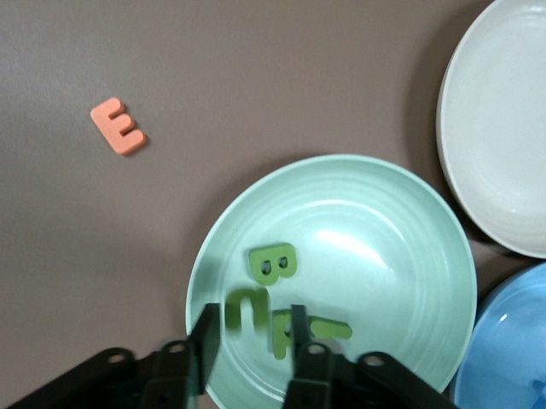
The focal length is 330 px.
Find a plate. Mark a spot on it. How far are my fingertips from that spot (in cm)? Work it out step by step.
Where the fingertips would meet: pixel (254, 332), depth ~ 16.4 cm
Plate: pixel (372, 244), depth ~ 23.9 cm
Forward = object depth - fingertip depth = 23.9 - 16.4 = 7.5 cm
Right of the fingertips ~ 8.0 cm
Down from the fingertips ~ -3.6 cm
Total distance = sqrt(forward**2 + right**2 + down**2) = sqrt(7.5**2 + 8.0**2 + (-3.6)**2) = 11.5 cm
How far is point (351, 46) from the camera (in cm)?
23.4
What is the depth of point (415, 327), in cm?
24.5
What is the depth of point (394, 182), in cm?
22.1
